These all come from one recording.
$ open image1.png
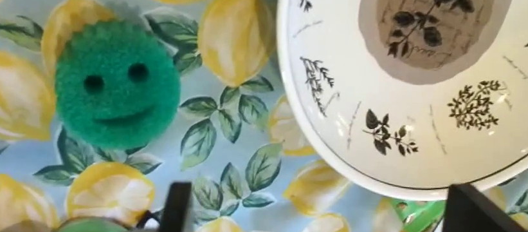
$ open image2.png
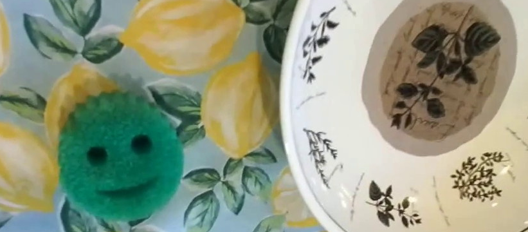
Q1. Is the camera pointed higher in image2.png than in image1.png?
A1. yes

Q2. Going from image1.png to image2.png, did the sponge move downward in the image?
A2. yes

